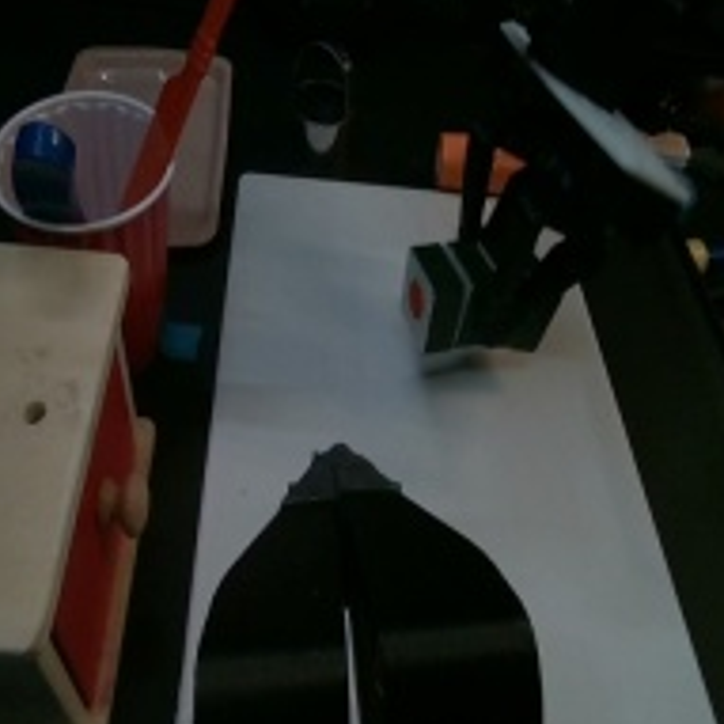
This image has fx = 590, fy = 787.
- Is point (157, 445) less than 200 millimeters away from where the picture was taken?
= No
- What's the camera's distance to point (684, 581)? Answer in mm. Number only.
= 346
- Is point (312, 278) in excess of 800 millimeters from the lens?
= No
